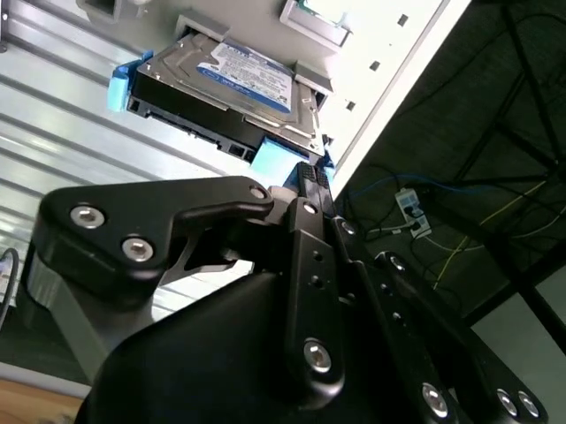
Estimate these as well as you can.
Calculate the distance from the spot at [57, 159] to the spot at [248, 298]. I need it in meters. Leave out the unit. 0.370
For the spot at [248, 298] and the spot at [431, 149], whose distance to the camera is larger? spot at [431, 149]
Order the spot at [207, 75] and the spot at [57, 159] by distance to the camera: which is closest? spot at [207, 75]
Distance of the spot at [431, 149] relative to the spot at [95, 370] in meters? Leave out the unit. 1.292
